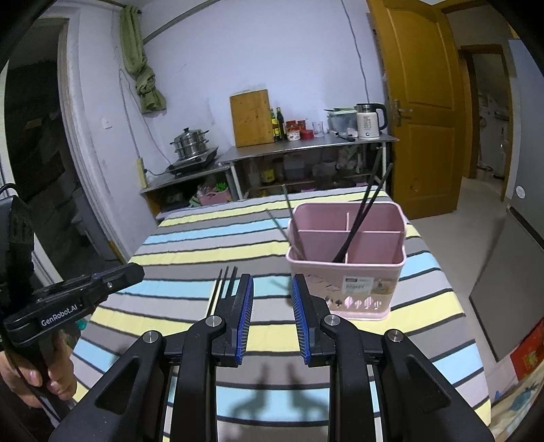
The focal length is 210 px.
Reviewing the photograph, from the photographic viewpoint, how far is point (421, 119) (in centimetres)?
106.2

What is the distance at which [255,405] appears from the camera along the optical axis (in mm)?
186

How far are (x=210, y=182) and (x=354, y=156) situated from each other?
3.517ft

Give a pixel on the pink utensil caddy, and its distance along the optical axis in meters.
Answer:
(347, 258), 0.242 meters

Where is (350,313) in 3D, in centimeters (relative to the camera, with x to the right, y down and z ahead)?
(11.5, 12.3, 26.7)

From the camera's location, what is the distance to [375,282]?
0.222 metres

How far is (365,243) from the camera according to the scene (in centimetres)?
25.0

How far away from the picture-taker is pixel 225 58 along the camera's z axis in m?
1.230

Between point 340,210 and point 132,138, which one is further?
point 132,138

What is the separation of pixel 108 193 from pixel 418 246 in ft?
5.091

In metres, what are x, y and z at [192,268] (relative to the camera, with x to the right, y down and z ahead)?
(-0.173, 0.092, 0.443)

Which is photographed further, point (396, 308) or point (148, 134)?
point (148, 134)

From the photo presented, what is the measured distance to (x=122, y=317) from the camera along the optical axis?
13.24 inches

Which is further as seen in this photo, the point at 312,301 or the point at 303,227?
the point at 303,227

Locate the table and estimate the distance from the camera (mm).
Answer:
(190, 248), 513 mm

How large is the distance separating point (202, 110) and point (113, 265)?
5.605 ft

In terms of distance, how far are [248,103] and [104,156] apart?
3.665 feet

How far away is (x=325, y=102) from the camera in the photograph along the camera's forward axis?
1398 millimetres

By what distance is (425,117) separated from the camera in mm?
1046
